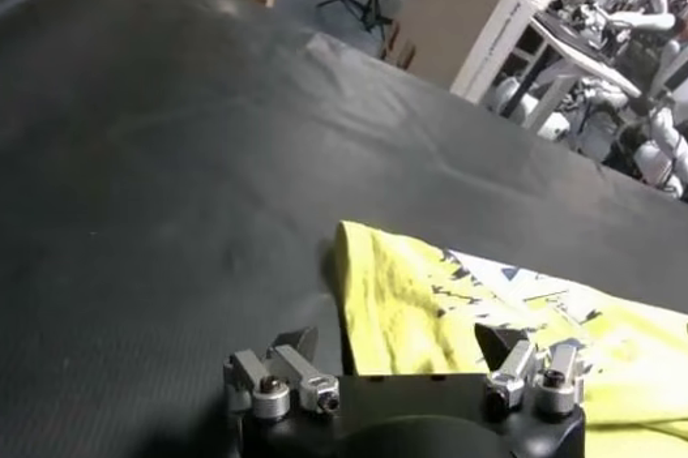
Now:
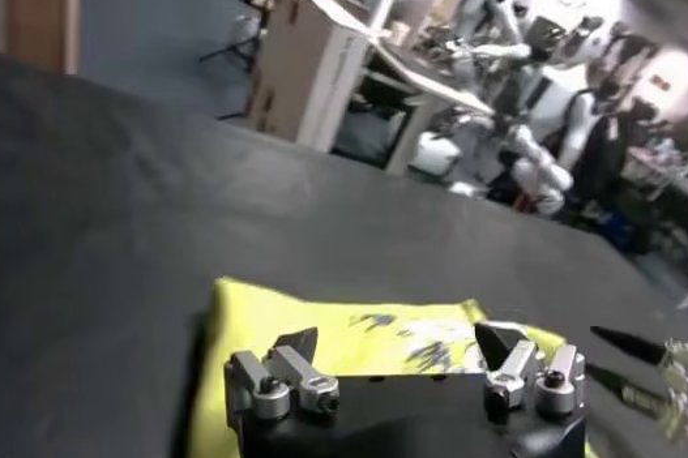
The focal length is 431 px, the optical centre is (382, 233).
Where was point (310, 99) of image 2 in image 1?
[465, 64]
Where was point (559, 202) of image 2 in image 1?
[678, 194]
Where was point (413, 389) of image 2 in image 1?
on the gripper
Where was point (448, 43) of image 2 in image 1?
[583, 7]
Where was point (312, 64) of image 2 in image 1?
[472, 27]
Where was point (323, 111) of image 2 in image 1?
[474, 76]
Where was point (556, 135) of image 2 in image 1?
out of view
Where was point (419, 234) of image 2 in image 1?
[632, 224]
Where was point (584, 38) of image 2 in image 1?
out of view
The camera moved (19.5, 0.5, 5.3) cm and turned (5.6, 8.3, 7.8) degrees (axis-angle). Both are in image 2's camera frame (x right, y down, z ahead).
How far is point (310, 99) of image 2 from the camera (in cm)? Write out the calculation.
Same point in image 1: (465, 64)
Lens distortion: small
Without the rotation = (465, 64) rotated by (-5.6, -8.3, -7.8) degrees = (380, 108)
Shift in x = 380 - 310 = 70 px
Pixels from centre = 380 - 382 = -2 px
Depth = (focal length * move right - pixels from centre * move ahead) / shift = (431 * 19.5 - (-2) * 5.3) / 70 = (8404.5 - (-10.6)) / 70 = 8415.1 / 70 = 120.2 cm
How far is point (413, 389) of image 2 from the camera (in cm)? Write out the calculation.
Same point in image 1: it moves with the camera, so can't triangulate
Depth: about 16.9 cm
